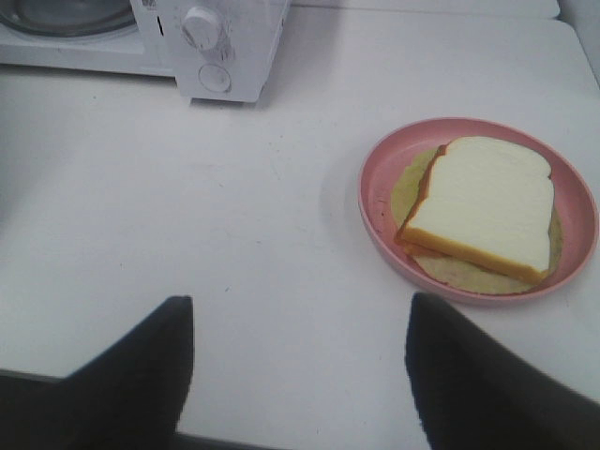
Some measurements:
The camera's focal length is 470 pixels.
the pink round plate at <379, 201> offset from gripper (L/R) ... 86mm to the right
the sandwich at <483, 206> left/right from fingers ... 160mm to the right
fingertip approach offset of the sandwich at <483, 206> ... 264mm
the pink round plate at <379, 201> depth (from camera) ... 462mm
